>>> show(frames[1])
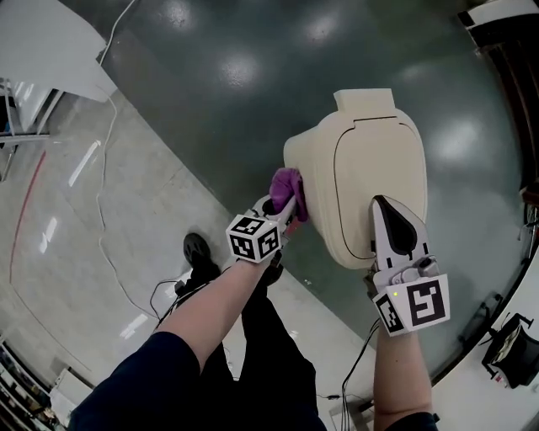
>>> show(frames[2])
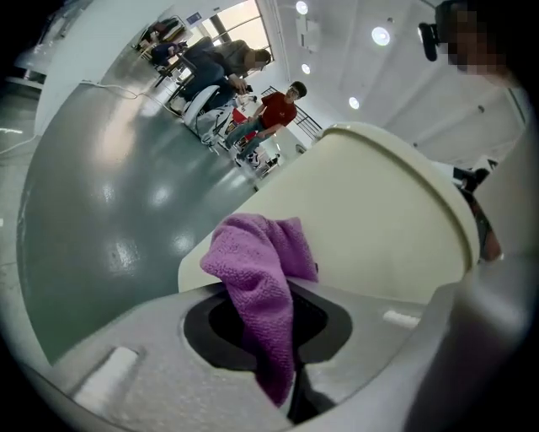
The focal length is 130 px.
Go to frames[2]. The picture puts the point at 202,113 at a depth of 33.2 in.
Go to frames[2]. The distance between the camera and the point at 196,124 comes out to 32.2 in.
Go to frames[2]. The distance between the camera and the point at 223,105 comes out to 42.8 in.
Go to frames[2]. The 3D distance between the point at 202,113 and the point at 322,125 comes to 254.4 in.
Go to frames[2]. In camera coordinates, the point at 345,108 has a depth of 176.4 in.
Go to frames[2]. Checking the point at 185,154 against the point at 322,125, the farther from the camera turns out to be the point at 322,125.
